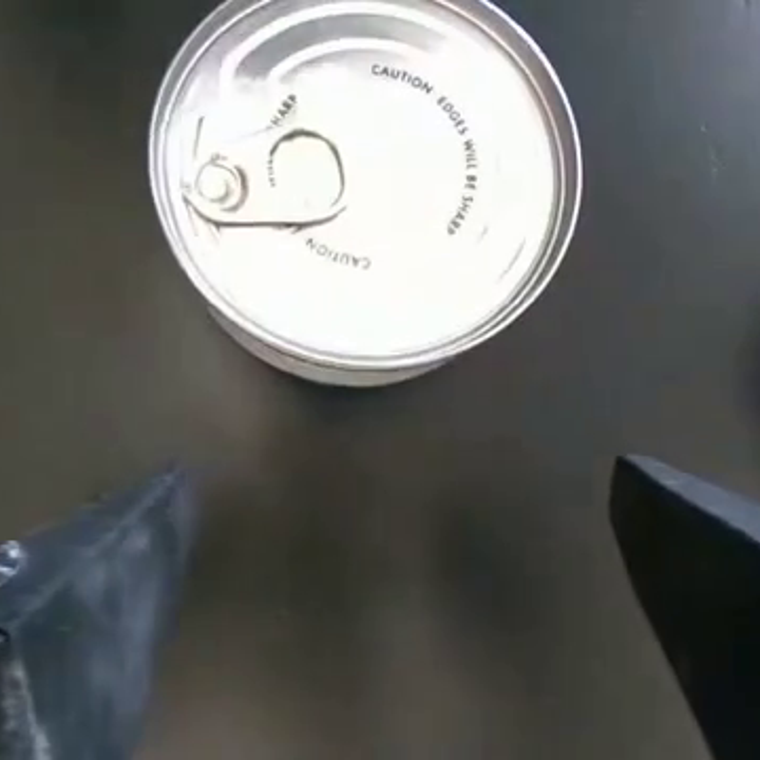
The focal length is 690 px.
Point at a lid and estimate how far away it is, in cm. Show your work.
Location: (366, 180)
Edges: (153, 193), (579, 193)
Apparent size = 579 - 153 = 426 px
Physical size ≈ 7.7 cm
Depth = focal length · physical size / apparent size = 690 · 7.7 / 426 = 12.5 cm
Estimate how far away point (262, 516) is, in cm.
15.1
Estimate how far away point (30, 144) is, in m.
0.160
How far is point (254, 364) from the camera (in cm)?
15.7
